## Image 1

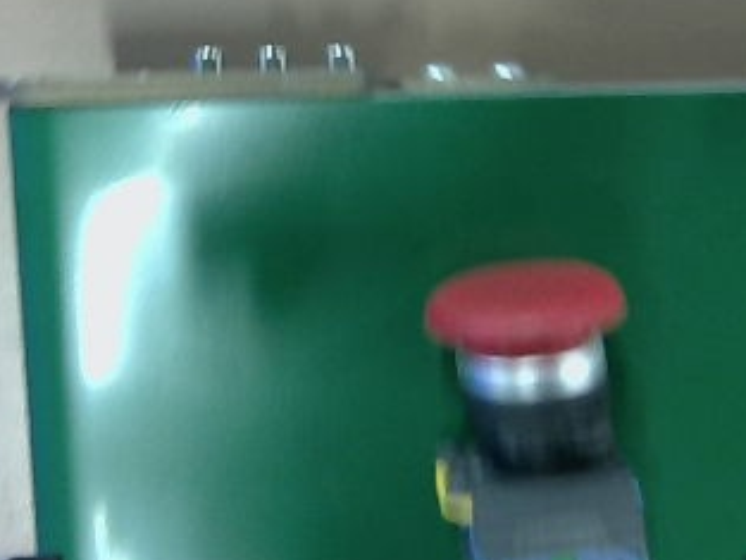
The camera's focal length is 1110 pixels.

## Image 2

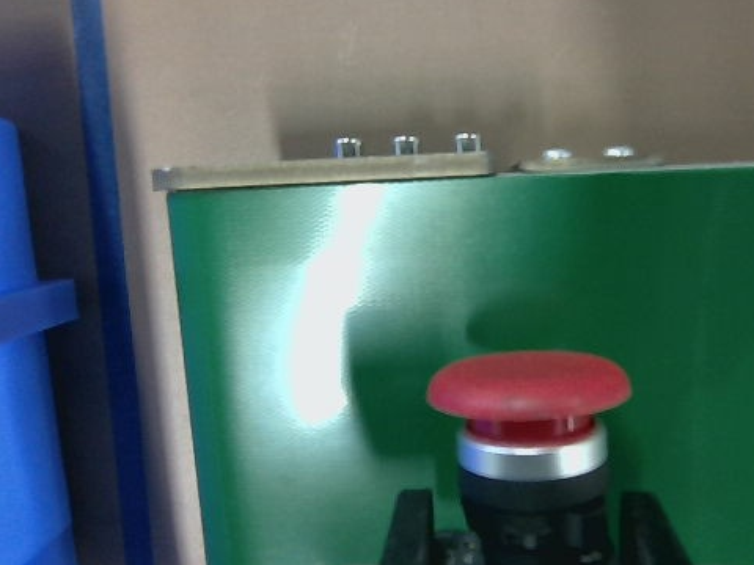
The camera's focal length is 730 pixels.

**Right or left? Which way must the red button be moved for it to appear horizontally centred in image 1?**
left

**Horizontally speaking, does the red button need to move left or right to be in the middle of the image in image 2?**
left

